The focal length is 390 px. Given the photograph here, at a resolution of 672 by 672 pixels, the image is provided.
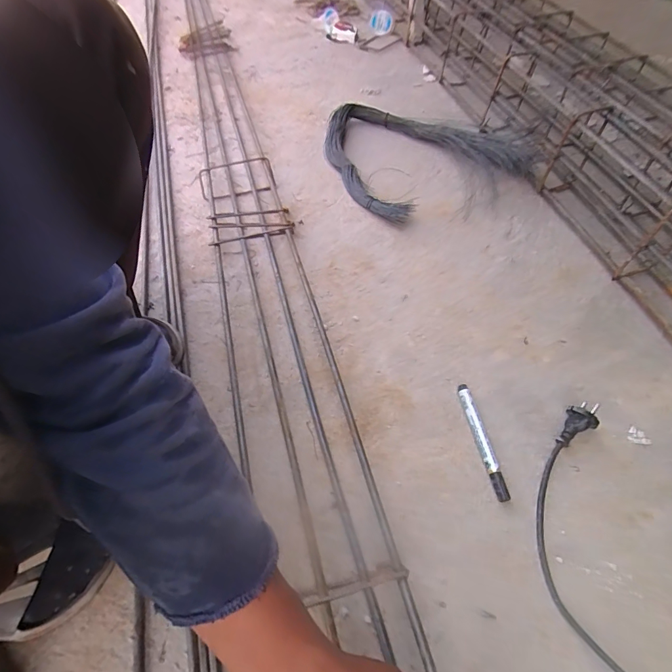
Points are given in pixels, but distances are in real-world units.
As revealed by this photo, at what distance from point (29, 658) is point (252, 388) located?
0.348 meters

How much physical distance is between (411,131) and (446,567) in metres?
0.838

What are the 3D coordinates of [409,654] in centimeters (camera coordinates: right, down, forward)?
(7.0, 30.7, 39.1)

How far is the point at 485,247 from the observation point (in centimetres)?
69.0

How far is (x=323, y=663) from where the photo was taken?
27.2cm

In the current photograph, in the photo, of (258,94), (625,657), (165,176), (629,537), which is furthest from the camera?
(258,94)

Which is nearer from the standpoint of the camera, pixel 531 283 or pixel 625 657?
pixel 625 657

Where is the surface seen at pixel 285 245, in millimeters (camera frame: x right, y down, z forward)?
(-94, -167, 712)

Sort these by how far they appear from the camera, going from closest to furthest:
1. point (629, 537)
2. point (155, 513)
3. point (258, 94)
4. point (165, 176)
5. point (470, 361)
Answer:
point (155, 513), point (629, 537), point (470, 361), point (165, 176), point (258, 94)

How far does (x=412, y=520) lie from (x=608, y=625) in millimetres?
201

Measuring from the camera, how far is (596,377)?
0.551 metres

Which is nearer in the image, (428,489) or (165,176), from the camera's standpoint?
(428,489)

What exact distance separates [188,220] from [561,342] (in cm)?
68.4

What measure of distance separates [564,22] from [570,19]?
1.7cm

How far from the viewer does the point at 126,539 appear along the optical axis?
257 millimetres

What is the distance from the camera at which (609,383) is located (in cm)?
54.6

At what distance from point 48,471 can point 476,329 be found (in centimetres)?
53.4

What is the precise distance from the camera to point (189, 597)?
258 millimetres

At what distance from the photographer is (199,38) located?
49.44 inches

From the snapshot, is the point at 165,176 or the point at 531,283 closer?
the point at 531,283

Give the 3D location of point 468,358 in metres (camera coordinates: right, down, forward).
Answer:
(0.189, 0.031, 0.568)

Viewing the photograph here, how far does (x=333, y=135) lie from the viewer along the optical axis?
849mm

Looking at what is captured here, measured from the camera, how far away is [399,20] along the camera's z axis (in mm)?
1226
